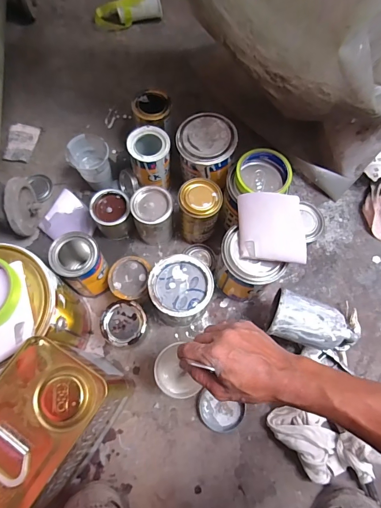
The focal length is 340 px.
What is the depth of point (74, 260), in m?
0.531
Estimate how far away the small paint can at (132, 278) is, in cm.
59.5
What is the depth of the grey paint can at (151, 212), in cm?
62.0
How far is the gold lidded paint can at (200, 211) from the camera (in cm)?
60.5
